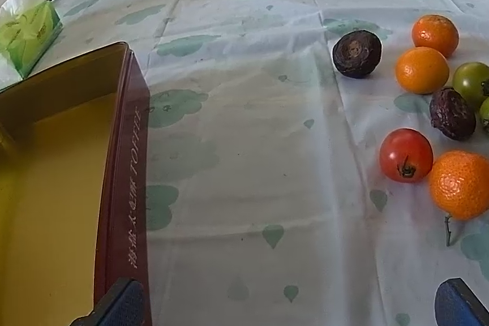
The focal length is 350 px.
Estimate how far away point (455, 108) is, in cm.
20.2
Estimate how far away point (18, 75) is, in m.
0.317
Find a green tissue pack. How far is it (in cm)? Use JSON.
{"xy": [29, 23], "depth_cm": 32.8}
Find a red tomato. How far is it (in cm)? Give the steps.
Position in the image: (406, 154)
Edges: (406, 128), (406, 182)
Span in the image = 182 - 128 = 54 px
Real span ≈ 3.0 cm
Distance from the camera = focal length * real span / span in the image = 350 * 3.0 / 54 = 19.4 cm
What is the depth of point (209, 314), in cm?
16.0
